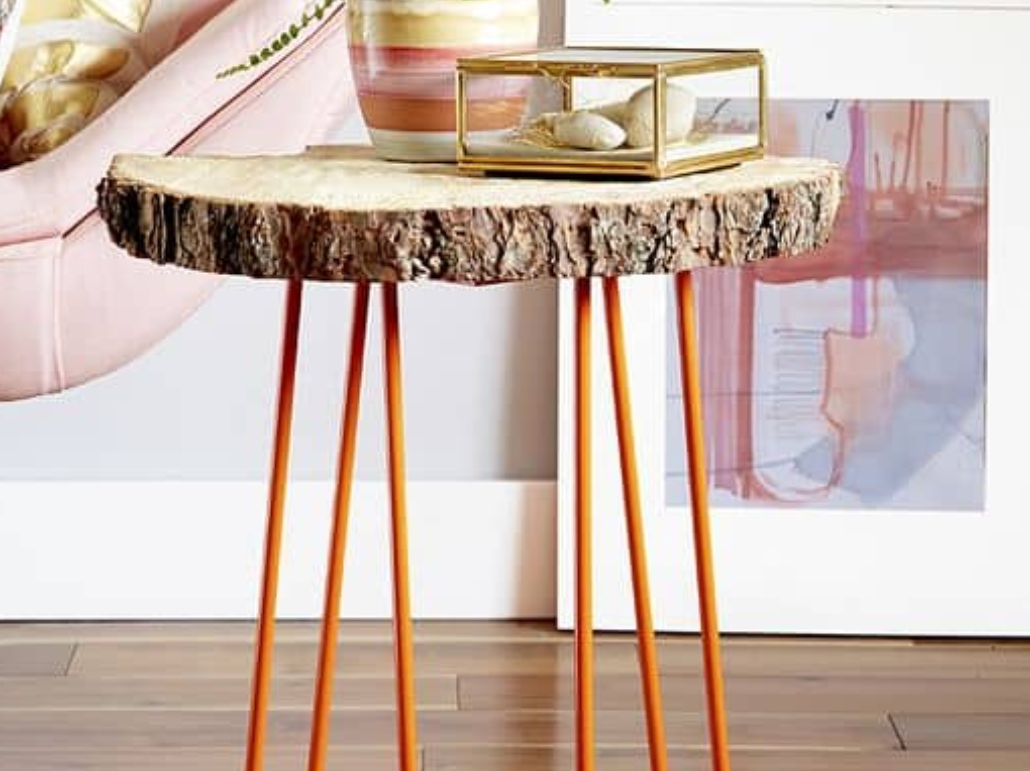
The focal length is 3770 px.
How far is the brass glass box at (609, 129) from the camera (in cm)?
199.2
